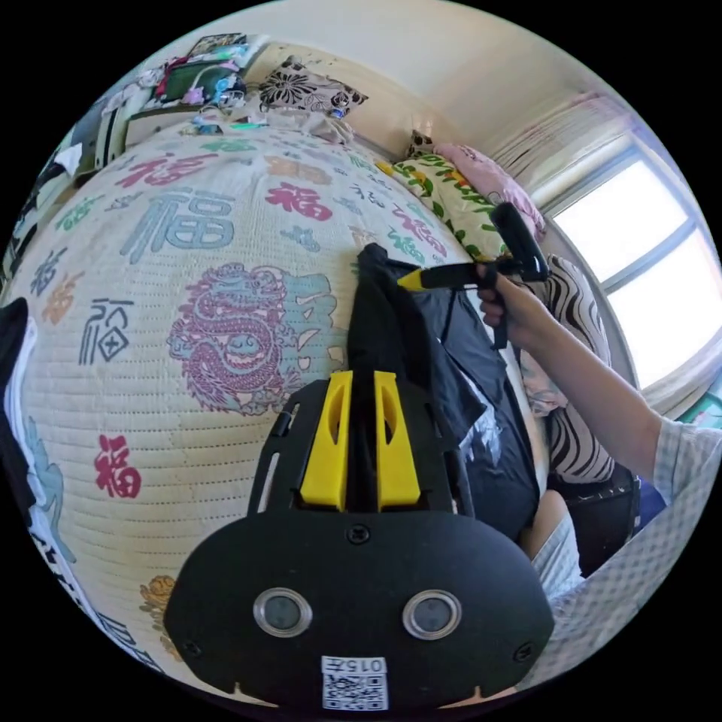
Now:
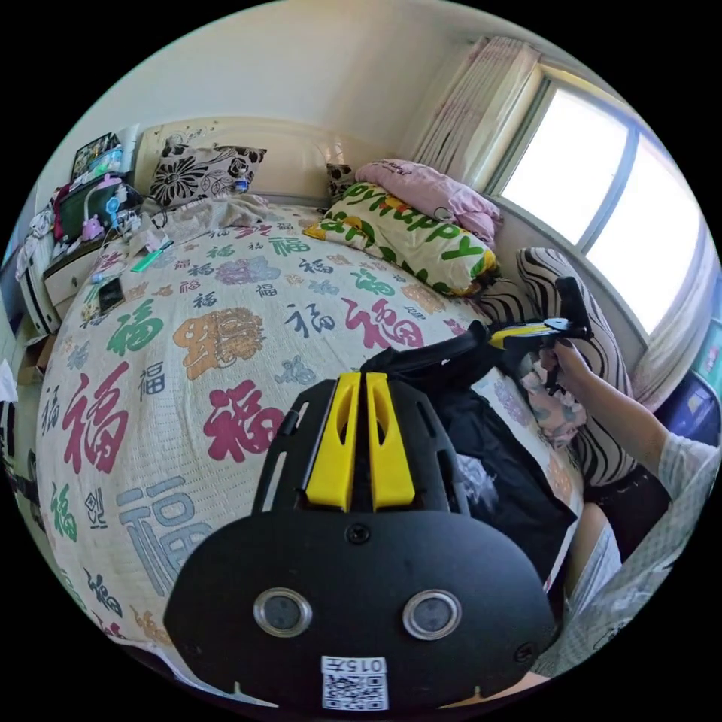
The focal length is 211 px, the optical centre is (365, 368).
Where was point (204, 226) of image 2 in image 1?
[298, 125]
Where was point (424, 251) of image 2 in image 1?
[468, 217]
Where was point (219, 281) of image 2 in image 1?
[304, 153]
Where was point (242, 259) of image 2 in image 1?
[324, 153]
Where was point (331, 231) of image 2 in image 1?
[398, 173]
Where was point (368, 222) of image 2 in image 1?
[430, 181]
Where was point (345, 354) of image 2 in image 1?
[386, 220]
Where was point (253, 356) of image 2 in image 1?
[320, 186]
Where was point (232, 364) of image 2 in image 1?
[302, 181]
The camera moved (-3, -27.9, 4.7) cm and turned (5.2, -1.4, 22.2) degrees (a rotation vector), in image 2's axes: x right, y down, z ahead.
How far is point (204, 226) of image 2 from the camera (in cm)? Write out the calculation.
In image 1: (298, 125)
Lens distortion: too large to triangulate
Estimated depth ≈ 56.1 cm
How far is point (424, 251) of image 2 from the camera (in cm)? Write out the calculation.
In image 1: (468, 217)
Lens distortion: too large to triangulate
Estimated depth ≈ 76.7 cm
